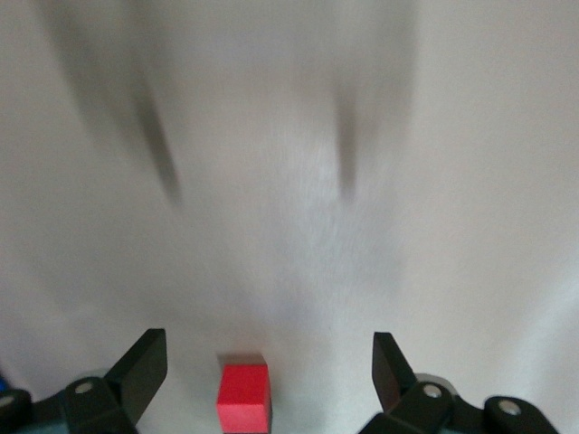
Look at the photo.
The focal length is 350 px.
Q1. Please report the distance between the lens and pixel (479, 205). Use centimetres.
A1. 18.7

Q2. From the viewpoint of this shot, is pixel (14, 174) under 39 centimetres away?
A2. yes

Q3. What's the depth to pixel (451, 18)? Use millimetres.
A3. 141

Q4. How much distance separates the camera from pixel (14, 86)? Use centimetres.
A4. 16.1

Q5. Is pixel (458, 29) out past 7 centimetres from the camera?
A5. yes

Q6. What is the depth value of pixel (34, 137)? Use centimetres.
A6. 17.5

